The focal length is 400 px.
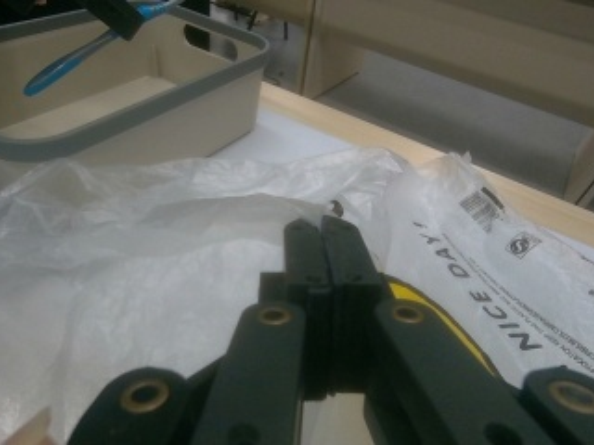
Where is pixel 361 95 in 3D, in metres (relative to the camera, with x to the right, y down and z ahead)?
(0.339, -0.679, 2.168)

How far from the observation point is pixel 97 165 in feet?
0.934

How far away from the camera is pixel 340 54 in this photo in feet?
6.702

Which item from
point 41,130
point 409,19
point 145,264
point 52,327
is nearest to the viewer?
point 52,327

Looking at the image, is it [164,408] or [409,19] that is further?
[409,19]

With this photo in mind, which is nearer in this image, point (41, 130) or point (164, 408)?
point (164, 408)

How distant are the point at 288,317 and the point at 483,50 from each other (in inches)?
64.96

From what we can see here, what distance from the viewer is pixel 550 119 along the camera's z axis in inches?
88.63

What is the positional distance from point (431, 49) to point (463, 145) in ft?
1.847

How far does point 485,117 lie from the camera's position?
2.167 meters

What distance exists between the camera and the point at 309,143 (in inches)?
17.46

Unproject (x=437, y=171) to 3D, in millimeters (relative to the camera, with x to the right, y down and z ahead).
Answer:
(127, -46, 371)

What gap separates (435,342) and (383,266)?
0.255 m

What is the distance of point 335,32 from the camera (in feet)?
5.587

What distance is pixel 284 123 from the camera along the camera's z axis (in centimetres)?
47.0

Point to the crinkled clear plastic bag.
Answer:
[167,269]

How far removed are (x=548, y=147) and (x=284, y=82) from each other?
1.359 metres

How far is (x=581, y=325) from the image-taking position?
26.5 centimetres
